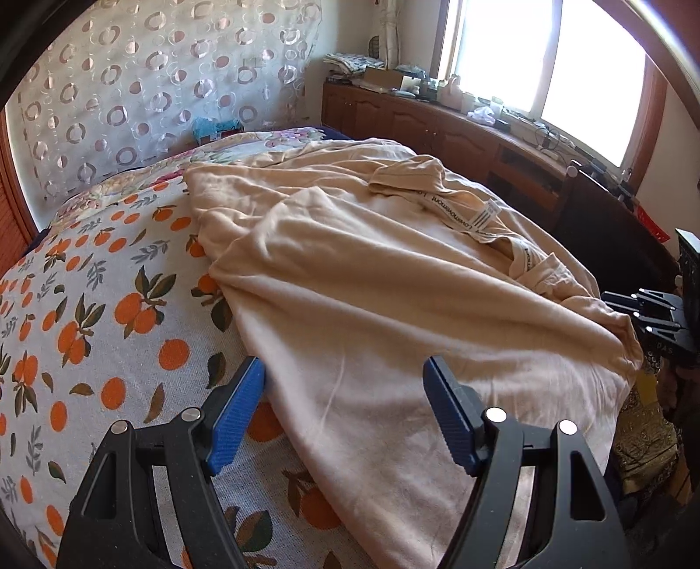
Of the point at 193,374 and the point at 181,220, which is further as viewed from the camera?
the point at 181,220

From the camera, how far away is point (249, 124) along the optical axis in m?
1.621

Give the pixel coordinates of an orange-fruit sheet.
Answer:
[88, 307]

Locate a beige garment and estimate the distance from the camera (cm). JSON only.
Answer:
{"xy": [350, 272], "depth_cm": 15.8}

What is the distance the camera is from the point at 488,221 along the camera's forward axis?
220 mm

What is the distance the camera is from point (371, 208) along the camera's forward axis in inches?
8.75

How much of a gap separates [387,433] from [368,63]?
2188 mm

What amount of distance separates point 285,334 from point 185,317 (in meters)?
0.068

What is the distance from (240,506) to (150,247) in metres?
0.206

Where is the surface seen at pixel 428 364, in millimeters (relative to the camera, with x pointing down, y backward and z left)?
(29, -106, -35)

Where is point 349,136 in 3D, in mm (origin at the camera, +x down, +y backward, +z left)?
(-1185, -1780, -47)

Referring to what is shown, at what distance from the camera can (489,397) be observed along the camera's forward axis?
0.384 ft

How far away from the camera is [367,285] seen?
15.8cm

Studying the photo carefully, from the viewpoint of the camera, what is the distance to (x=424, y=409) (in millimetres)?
119

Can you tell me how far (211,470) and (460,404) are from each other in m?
0.079

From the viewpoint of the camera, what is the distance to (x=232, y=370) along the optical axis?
5.23 inches

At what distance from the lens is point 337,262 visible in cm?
15.8

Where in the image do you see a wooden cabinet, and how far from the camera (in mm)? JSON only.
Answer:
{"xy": [438, 127], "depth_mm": 1203}

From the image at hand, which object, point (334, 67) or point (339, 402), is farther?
point (334, 67)

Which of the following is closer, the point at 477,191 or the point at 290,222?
the point at 290,222
